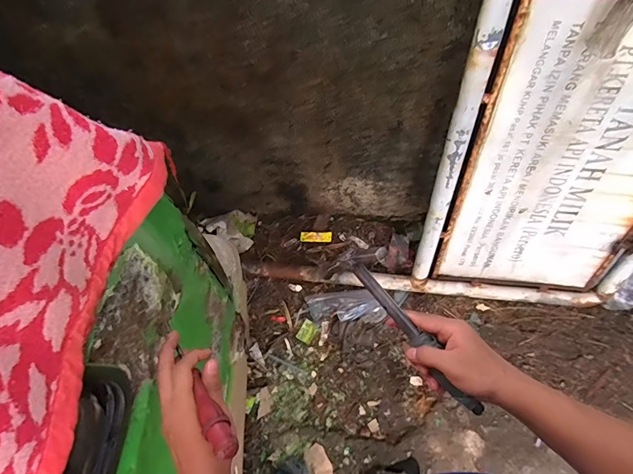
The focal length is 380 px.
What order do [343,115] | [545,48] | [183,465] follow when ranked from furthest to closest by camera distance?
[343,115]
[545,48]
[183,465]

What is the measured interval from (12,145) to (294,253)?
1.255 meters

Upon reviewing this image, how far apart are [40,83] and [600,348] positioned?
6.316 ft

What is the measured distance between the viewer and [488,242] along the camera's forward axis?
1.239 meters

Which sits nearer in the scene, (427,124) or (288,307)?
(427,124)

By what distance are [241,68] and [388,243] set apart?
84.1 cm

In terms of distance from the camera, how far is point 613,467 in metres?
0.358

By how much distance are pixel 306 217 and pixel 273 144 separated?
1.251 feet

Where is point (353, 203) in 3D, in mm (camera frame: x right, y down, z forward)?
(141, -129, 1472)

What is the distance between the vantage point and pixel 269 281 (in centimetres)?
147.7

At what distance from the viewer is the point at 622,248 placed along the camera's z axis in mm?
1173

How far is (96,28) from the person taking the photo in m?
0.967

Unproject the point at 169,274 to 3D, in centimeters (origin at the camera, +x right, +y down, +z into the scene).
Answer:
(-20.1, 5.2, 52.7)

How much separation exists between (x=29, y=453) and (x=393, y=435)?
1.152 meters

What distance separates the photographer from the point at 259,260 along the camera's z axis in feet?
5.004

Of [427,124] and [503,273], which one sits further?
[503,273]

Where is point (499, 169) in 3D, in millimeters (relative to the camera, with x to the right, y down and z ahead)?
(498, -185, 1049)

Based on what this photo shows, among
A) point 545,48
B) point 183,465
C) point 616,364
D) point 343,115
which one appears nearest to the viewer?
point 183,465

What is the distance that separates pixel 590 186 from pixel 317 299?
92.3 cm

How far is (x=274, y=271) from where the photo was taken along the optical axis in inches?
56.11

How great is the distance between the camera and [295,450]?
4.043ft

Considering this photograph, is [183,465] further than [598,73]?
No

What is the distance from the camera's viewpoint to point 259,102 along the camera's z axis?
1.116m
